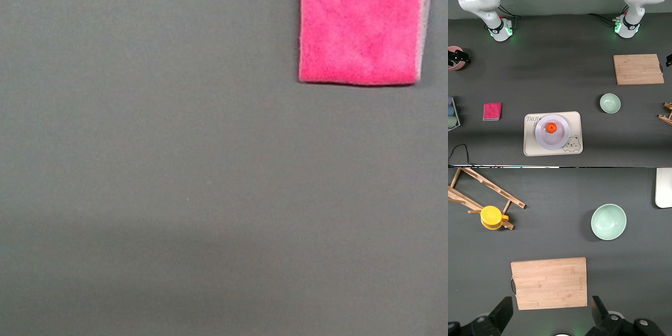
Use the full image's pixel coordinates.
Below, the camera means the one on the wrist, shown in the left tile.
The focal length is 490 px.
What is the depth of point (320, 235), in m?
0.545
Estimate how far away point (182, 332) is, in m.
0.595
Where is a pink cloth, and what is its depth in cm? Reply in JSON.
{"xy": [363, 18], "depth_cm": 46.4}
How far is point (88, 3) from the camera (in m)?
0.503
